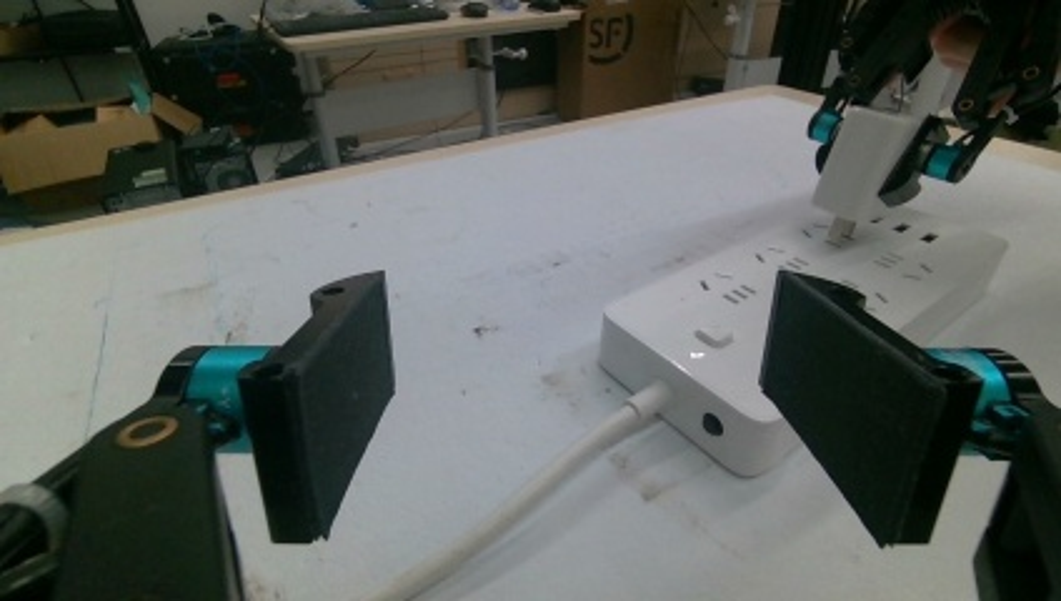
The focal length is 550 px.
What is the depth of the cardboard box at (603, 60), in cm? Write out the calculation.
Real size ≈ 61.8 cm
Endpoints: (559, 60), (676, 60)
Size in pixels = 676 − 559 = 117 px
Depth = focal length × real size / size in pixels = 550 × 61.8 / 117 = 290.5 cm
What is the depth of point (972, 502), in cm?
19.2
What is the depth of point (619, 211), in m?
0.389
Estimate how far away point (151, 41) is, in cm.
256.2
